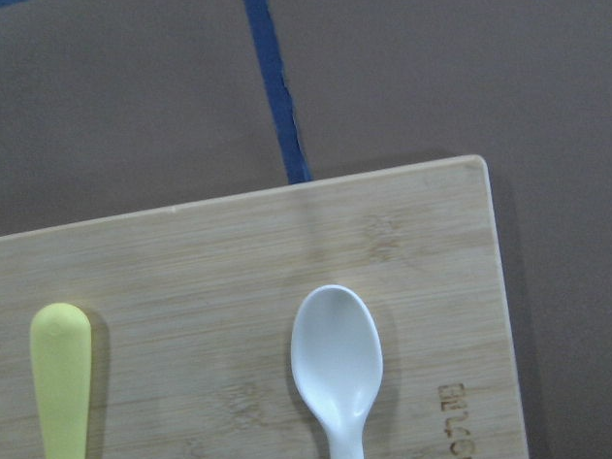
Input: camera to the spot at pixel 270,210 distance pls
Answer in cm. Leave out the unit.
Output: 17.1
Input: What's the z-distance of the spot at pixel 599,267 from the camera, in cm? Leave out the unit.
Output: 18.5
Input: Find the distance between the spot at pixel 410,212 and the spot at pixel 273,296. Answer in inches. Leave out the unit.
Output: 2.4
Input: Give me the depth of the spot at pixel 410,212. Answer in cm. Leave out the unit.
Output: 17.0
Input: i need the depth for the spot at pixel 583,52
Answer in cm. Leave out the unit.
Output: 18.1
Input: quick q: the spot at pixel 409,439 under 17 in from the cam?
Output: yes
